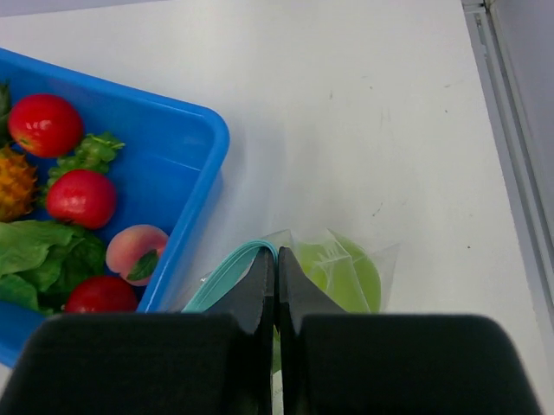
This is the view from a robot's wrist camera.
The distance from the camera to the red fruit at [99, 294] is 0.377 m.
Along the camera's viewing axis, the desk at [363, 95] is 0.502 m out.
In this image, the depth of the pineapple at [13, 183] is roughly 0.428 m.
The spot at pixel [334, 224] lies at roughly 0.452 m from the camera.
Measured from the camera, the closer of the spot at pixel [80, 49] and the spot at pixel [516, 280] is the spot at pixel [516, 280].
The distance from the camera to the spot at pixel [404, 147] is 0.474 m.
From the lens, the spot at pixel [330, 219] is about 0.454 m away.
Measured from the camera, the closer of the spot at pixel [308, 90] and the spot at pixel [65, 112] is the spot at pixel [65, 112].
